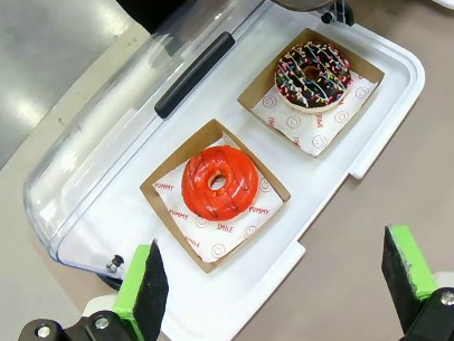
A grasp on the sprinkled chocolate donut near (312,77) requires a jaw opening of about four inches.
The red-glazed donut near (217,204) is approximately three inches in width.
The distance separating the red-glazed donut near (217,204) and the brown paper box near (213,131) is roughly four inches.
